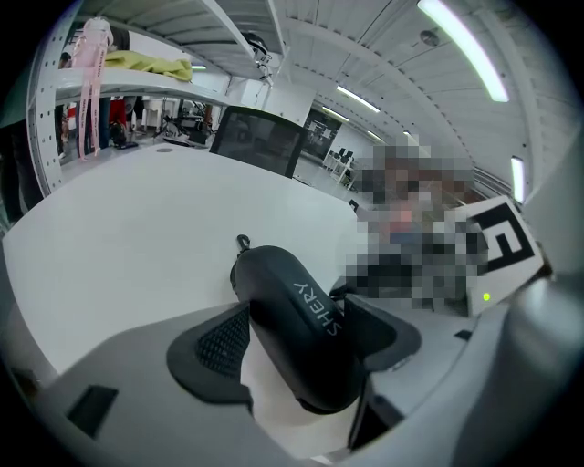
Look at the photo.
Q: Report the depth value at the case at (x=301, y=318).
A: 9.9 centimetres.
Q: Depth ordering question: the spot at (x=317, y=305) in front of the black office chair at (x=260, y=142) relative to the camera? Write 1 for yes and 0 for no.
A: 1
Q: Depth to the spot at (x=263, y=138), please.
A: 65.9 centimetres.
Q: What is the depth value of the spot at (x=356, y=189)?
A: 520.6 centimetres.
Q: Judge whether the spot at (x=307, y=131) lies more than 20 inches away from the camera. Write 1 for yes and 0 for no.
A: 1
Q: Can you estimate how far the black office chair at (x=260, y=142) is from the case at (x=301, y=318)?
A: 81.8 centimetres.
